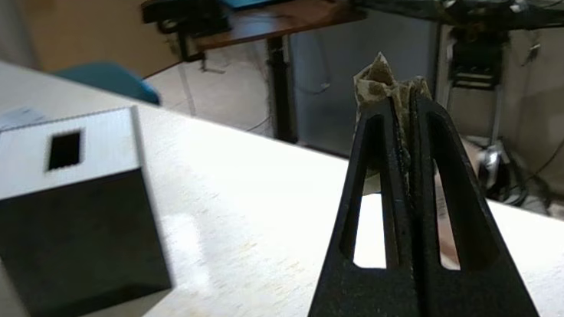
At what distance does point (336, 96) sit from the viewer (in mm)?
1874

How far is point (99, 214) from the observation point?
0.482 m

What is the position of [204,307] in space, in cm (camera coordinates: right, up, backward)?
(-7.6, -15.1, -52.5)

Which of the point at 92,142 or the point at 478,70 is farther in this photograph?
the point at 478,70

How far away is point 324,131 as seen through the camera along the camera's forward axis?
1.992m

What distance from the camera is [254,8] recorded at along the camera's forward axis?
1.506m

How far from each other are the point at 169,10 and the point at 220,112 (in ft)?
4.416

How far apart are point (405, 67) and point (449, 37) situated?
36.6cm

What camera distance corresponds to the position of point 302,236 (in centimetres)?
59.4

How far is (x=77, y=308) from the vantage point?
0.529 meters

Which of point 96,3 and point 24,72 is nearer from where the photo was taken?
point 24,72

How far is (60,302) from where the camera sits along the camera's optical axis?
1.705 feet

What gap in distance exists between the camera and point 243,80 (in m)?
2.934

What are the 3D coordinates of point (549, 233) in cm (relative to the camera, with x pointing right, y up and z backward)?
(31.5, -9.0, -54.1)

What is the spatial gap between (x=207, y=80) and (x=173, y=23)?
1584 mm

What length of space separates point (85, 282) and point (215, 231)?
6.04 inches

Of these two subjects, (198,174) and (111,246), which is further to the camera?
(198,174)
